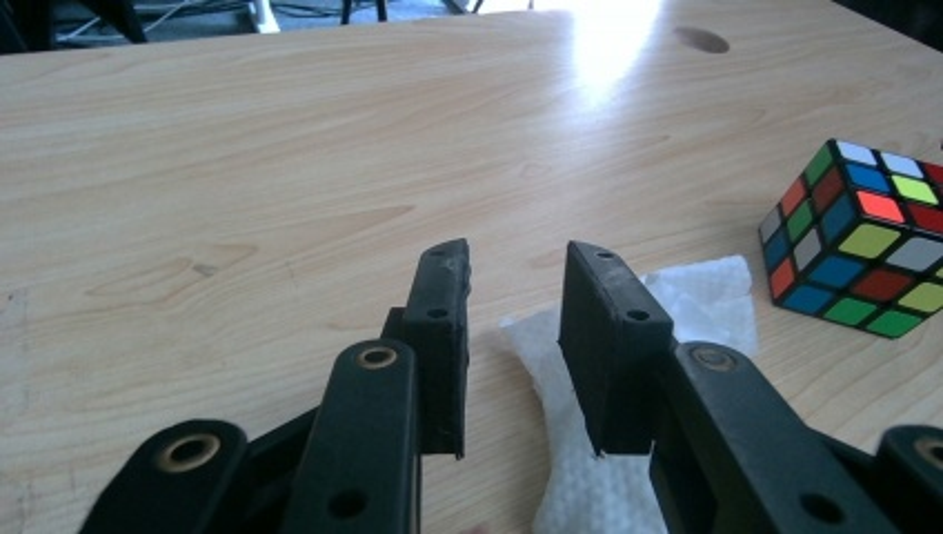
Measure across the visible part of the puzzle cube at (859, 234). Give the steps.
Physical size: about 7.3 cm
Endpoints: (836, 320), (882, 153)
Size in the image = sqrt((882 - 836)^2 + (320 - 153)^2) = 173 px
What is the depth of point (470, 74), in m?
0.325
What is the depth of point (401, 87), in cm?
30.3
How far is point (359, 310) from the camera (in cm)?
19.1
